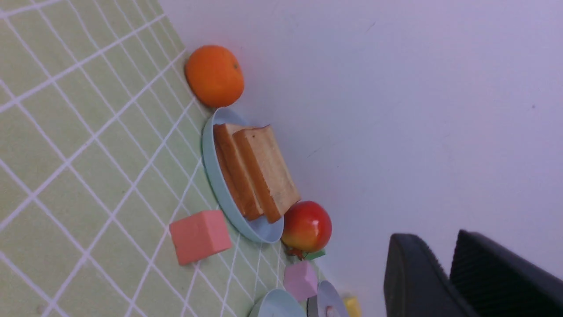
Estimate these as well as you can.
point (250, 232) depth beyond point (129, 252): 17 cm
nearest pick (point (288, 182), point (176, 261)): point (176, 261)
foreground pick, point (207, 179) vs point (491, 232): point (207, 179)
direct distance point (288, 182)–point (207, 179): 12 cm
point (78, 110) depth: 29 cm
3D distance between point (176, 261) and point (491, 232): 55 cm
